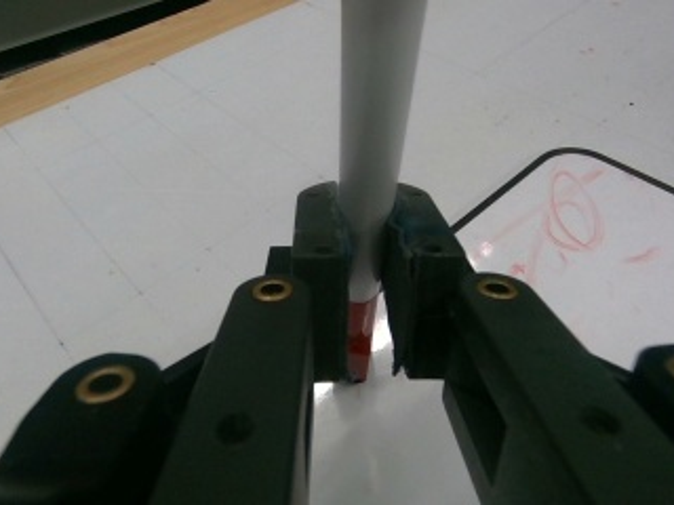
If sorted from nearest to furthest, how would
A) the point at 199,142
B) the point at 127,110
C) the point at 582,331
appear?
the point at 582,331 → the point at 199,142 → the point at 127,110

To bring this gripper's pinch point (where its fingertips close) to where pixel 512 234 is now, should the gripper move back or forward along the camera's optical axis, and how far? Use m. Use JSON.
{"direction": "forward", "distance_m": 0.067}

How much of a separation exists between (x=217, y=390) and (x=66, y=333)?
13.0cm

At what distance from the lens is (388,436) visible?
12.8cm

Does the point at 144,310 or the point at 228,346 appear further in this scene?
the point at 144,310

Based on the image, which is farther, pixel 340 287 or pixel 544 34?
pixel 544 34

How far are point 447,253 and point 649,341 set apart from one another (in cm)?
10.6

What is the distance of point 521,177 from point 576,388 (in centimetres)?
15.8

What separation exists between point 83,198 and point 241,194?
7.1 cm

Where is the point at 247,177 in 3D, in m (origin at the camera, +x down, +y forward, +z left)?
(-0.034, 0.206, 0.040)

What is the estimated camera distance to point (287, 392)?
0.177 feet

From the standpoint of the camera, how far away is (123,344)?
0.503ft

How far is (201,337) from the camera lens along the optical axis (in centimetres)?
15.4

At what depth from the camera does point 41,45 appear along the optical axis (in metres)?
1.322

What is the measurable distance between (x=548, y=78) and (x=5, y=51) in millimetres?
1535

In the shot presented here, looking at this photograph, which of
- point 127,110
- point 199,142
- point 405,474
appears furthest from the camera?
point 127,110

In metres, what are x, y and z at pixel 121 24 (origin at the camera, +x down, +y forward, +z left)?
(-0.734, 1.456, 0.694)

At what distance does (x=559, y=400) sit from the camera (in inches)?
2.04

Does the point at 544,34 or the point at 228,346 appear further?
the point at 544,34

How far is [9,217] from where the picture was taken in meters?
0.195

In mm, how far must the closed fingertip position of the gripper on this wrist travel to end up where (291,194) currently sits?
96

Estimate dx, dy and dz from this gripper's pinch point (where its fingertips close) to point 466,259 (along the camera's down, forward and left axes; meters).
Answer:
(0.006, -0.028, -0.018)

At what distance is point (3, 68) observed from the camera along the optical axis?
127.9 centimetres

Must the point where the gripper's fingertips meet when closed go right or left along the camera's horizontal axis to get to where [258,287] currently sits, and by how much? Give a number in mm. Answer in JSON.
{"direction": "left", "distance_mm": 17}

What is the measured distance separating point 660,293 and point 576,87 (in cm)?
13.8

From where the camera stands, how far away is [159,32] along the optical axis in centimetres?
33.1

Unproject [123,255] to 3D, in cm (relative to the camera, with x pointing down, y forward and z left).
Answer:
(0.1, 17.9, 8.4)
